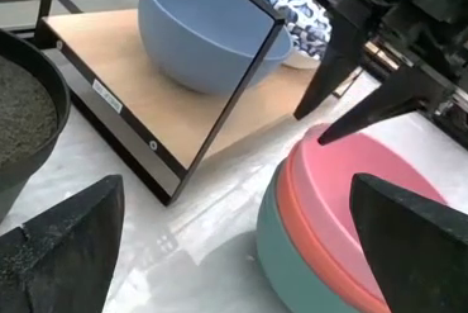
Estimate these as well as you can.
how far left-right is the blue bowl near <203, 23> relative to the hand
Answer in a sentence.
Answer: Centering the tool tip on the blue bowl near <203, 23> calls for a sideways translation of 1.0 centimeters left.
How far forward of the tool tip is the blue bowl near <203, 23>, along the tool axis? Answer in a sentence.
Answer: The gripper's remaining advance to be level with the blue bowl near <203, 23> is 22.5 centimeters.
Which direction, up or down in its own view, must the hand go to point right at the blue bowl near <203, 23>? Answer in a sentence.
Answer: The gripper, to aim squarely at the blue bowl near <203, 23>, must move in the image up.
